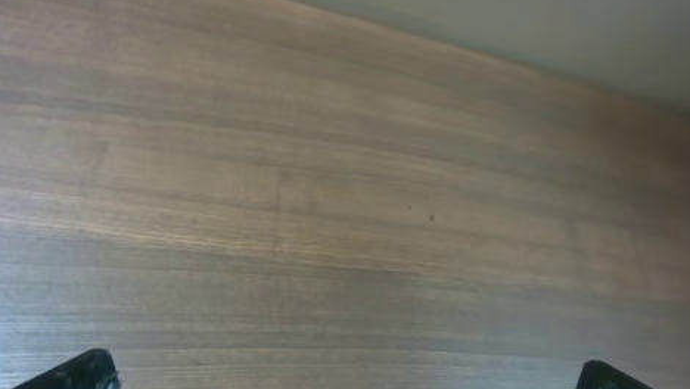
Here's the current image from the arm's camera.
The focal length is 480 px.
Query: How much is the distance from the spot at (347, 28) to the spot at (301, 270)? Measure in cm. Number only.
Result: 36.5
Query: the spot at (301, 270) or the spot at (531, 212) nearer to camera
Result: spot at (301, 270)
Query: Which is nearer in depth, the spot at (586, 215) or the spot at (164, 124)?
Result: spot at (164, 124)
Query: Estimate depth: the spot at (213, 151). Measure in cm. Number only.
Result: 47.8
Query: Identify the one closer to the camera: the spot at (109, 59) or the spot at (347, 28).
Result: spot at (109, 59)
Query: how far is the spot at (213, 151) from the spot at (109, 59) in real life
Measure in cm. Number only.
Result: 14.6
